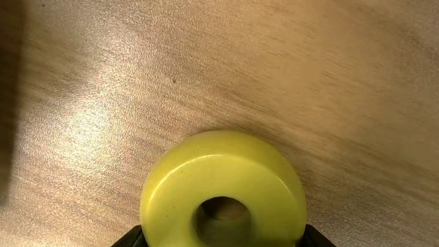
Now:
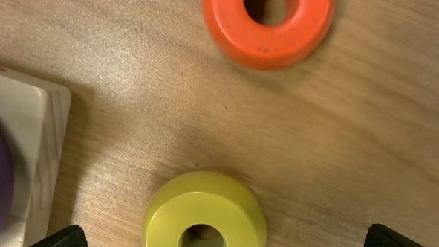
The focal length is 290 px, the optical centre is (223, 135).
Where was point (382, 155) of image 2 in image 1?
[424, 64]
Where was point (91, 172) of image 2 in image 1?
[36, 94]
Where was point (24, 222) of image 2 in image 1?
out of view
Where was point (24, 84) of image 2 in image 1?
out of view
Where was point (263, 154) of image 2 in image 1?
[263, 63]
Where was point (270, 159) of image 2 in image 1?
[272, 71]
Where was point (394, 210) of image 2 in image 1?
[436, 140]
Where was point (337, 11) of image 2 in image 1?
out of view
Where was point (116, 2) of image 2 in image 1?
out of view
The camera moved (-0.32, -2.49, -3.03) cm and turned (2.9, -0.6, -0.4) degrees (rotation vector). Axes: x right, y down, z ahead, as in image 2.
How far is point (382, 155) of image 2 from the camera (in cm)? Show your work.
In image 1: (424, 64)
Lens distortion: small
Without the rotation = (424, 64) rotated by (-2.9, 0.6, 0.4) degrees = (427, 80)
Shift in y = 80 - 155 = -75 px
Pixels from centre = 80 - 135 = -55 px
Depth = (focal length × move down - pixels from centre × move ahead) / shift = (290 × (-2.49) - (-55) × (-3.03)) / (-75) = (-722.1 - 166.65) / (-75) = -888.75 / (-75) = 11.8 cm
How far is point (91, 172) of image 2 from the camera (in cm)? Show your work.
In image 1: (36, 94)
Lens distortion: small
Without the rotation = (36, 94) rotated by (-2.9, 0.6, 0.4) degrees = (42, 108)
Shift in y = 108 - 172 = -64 px
Pixels from centre = 108 - 135 = -27 px
Depth = (focal length × move down - pixels from centre × move ahead) / shift = (290 × (-2.49) - (-27) × (-3.03)) / (-64) = (-722.1 - 81.81) / (-64) = -803.91 / (-64) = 12.6 cm
